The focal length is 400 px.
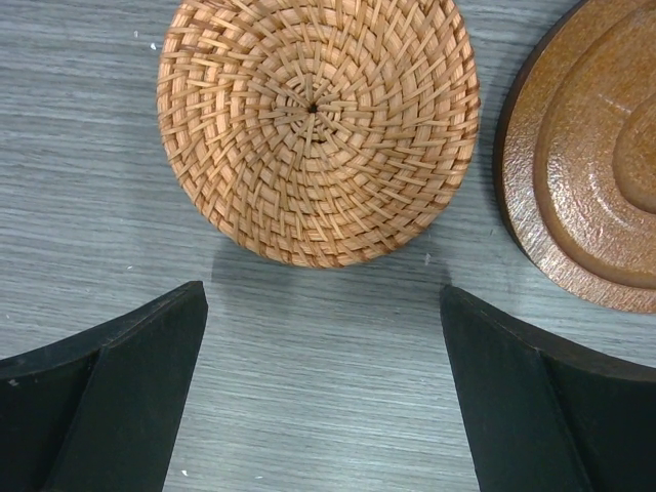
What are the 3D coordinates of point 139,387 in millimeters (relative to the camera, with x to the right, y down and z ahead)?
(-45, 34, 96)

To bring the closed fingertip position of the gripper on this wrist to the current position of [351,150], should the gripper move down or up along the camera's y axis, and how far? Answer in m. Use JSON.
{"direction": "up", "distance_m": 0.049}

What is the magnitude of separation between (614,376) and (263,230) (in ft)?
0.362

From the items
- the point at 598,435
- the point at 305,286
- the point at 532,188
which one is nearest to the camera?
the point at 598,435

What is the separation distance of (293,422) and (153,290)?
0.274ft

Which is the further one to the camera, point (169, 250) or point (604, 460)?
point (169, 250)

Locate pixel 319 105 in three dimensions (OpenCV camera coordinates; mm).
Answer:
(-3, -46, 130)

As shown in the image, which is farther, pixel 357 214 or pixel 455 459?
pixel 455 459

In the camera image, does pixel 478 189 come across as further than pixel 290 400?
No

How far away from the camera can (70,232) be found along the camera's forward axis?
0.158m

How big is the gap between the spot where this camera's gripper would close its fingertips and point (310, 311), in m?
0.013

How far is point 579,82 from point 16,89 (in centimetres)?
18.7

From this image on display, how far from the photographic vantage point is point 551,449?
0.076m

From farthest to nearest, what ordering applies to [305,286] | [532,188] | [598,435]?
[305,286] → [532,188] → [598,435]

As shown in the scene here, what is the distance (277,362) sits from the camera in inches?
6.61

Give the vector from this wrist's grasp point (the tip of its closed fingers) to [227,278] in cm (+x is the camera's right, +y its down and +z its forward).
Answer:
(-3.7, -0.5, 0.8)

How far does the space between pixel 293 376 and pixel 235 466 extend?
2.38 inches

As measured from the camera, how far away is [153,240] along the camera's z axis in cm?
15.5

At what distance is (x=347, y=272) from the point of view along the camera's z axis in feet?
0.501

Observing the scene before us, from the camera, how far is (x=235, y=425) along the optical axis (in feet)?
0.593

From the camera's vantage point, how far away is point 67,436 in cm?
7.0

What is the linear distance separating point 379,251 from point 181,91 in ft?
0.280

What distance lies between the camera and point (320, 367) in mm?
167

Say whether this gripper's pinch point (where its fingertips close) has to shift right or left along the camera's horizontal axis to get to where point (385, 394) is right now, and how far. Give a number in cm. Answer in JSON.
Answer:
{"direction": "right", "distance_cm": 2.6}

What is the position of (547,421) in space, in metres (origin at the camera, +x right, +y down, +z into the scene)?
(0.043, 0.034, 0.077)

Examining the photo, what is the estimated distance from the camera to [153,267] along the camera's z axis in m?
0.159

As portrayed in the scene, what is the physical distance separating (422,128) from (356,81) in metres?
0.026
